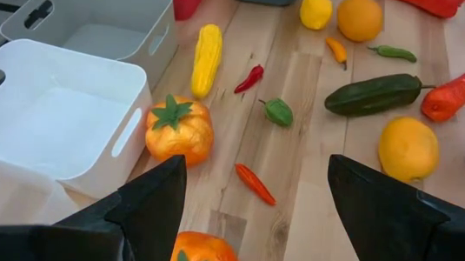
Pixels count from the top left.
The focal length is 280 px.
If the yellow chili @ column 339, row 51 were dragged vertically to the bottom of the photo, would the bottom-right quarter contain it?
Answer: yes
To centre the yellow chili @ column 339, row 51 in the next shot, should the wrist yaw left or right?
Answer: right
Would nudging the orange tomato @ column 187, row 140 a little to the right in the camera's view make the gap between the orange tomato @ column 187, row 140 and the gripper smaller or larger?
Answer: smaller
